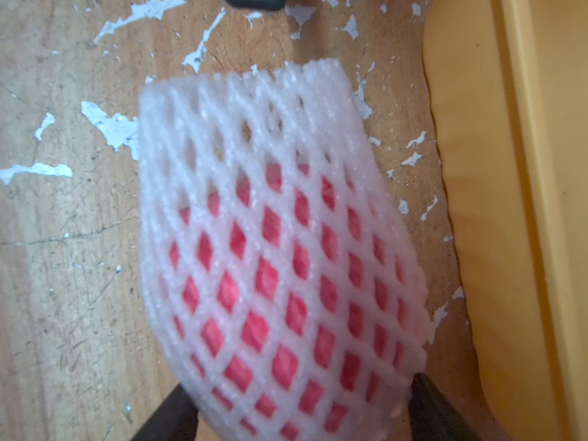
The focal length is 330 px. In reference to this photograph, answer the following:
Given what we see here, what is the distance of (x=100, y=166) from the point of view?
0.131 metres

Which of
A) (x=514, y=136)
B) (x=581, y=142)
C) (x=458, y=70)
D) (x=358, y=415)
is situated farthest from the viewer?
(x=581, y=142)

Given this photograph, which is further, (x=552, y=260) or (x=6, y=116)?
(x=6, y=116)

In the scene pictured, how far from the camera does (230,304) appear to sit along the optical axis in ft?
0.236

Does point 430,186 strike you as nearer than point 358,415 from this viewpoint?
No

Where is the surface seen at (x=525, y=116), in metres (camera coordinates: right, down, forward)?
(0.067, -0.028, 0.093)

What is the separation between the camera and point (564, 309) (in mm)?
98

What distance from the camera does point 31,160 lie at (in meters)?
0.126

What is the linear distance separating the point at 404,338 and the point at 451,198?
0.301ft

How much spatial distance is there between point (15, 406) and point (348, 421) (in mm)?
128

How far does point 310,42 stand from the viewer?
144 mm

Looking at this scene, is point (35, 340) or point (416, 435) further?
point (35, 340)

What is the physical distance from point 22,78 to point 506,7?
16.5cm

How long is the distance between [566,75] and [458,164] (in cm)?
9.7

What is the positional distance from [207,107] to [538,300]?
4.54 inches

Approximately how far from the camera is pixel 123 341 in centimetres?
13.6

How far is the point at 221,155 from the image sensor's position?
0.070m

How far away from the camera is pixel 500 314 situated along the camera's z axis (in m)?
0.134

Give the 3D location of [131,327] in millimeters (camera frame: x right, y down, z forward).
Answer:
(-64, 39, 136)

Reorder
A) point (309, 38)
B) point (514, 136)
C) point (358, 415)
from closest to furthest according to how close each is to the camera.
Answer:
point (358, 415) < point (514, 136) < point (309, 38)

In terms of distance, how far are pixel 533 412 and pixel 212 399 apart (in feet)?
0.405

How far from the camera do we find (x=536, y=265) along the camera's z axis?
10.4 cm

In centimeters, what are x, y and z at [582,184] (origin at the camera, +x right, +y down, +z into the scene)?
(15.8, -1.8, 17.6)
